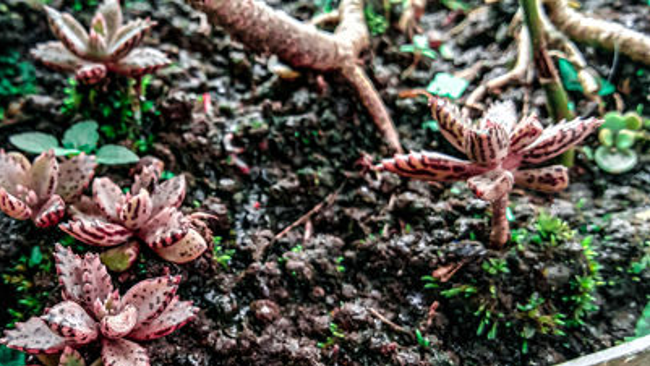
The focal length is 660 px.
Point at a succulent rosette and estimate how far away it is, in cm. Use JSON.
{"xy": [39, 183], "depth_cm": 25.1}
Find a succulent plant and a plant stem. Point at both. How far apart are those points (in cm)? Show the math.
Succulent plant: at (495, 156), depth: about 22.4 cm
Plant stem: at (500, 222), depth: about 25.2 cm
Difference across the image: about 2.5 cm
Depth difference = 25.2 - 22.4 = 2.8 cm
Total distance = sqrt(difference across the image^2 + depth difference^2) = sqrt(2.5^2 + 2.8^2) = 3.8 cm
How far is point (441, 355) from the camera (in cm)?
24.6
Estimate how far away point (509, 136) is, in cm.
22.7
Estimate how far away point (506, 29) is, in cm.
34.1
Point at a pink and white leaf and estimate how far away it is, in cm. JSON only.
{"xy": [431, 167], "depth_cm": 22.9}
